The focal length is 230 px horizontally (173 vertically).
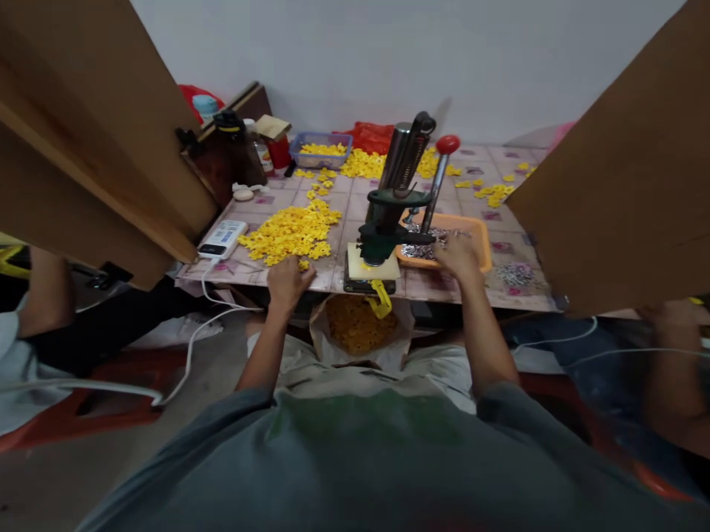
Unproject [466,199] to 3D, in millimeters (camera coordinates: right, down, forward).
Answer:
(358, -286, 769)

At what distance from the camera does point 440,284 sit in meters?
0.558

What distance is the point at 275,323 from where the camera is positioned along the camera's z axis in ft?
1.442

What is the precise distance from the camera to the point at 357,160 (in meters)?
0.808

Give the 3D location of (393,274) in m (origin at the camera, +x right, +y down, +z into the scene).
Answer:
(0.082, 0.024, 0.507)

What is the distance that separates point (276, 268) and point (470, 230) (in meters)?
0.513

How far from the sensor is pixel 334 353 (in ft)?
2.345

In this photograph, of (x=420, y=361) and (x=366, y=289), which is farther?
(x=420, y=361)

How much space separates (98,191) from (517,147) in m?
1.323

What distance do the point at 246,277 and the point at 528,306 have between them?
64.8 centimetres

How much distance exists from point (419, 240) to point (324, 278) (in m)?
0.244

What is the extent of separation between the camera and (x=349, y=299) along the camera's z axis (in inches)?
39.61

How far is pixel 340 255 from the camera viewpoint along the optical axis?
1.907 ft

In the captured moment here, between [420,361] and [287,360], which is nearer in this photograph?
[287,360]

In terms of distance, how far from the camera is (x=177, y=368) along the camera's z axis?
3.105 feet

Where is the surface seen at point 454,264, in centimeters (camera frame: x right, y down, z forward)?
(19.2, -0.4, 46.6)

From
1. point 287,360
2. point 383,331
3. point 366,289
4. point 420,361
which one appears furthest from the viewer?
point 383,331

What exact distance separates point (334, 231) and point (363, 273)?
213mm

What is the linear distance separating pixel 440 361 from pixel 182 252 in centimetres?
74.0

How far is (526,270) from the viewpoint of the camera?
1.987 ft

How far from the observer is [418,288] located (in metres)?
0.545

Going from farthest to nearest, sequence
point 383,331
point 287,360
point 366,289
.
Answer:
point 383,331
point 287,360
point 366,289
